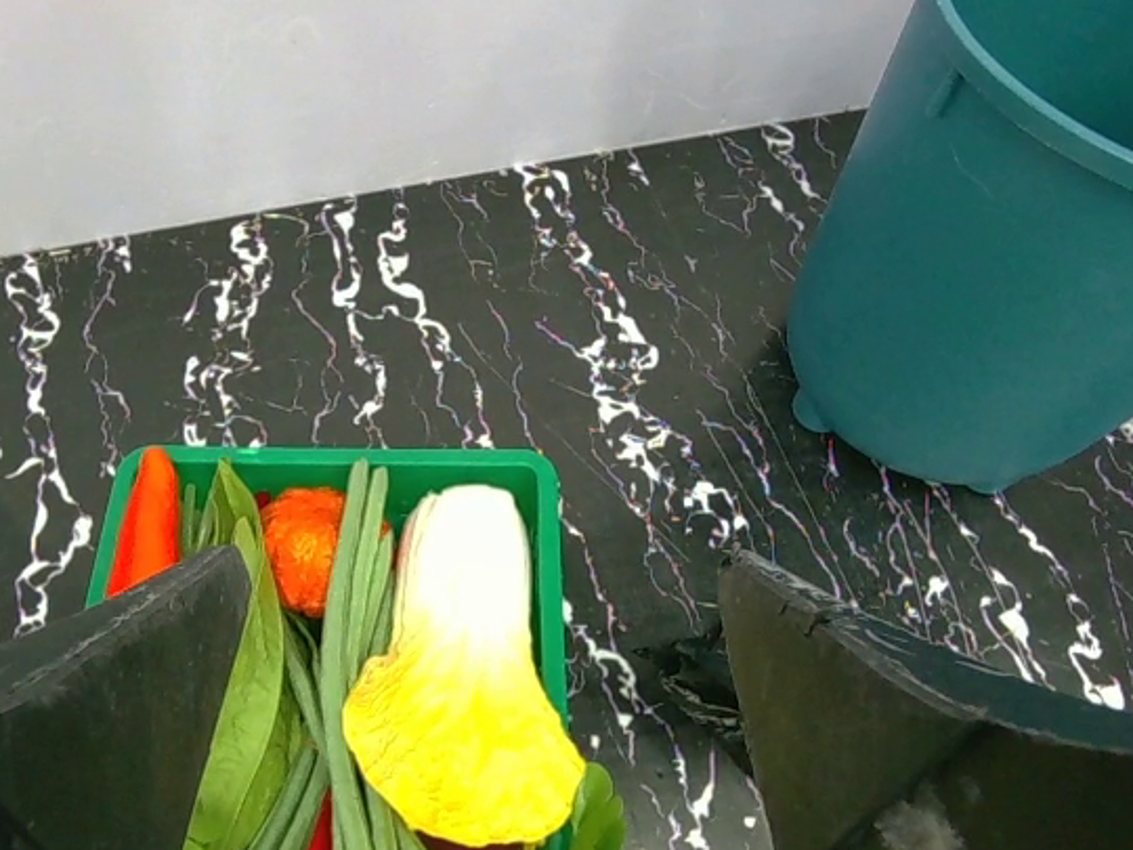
distance camera the yellow-white vegetable
Answer in centimeters. Answer: It's about 35.0 cm away.
distance camera the teal trash bin
Answer in centimeters. Answer: It's about 39.1 cm away.
Tell me how wide the yellow-white vegetable is. Answer in centimeters. Answer: 9.2 cm, roughly.
